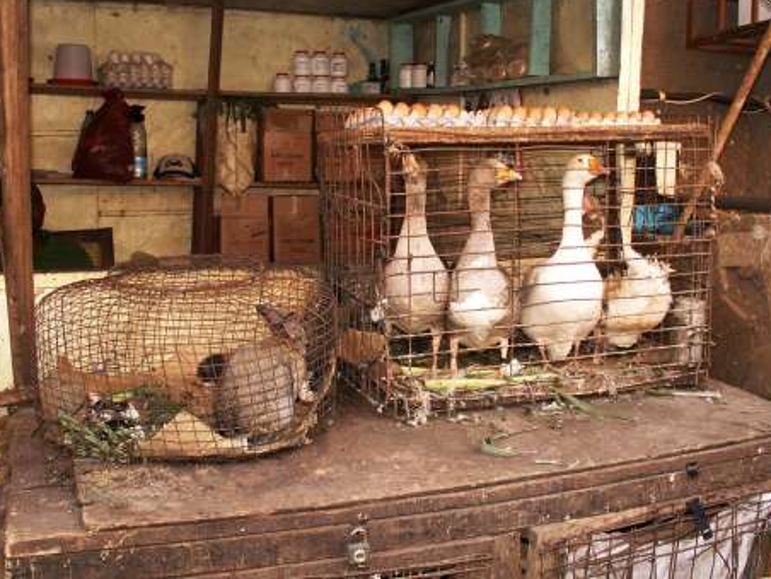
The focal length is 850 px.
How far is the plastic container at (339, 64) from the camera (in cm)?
693.8
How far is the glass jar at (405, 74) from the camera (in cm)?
630.9
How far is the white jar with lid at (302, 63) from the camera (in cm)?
685.5
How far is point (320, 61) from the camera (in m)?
6.883
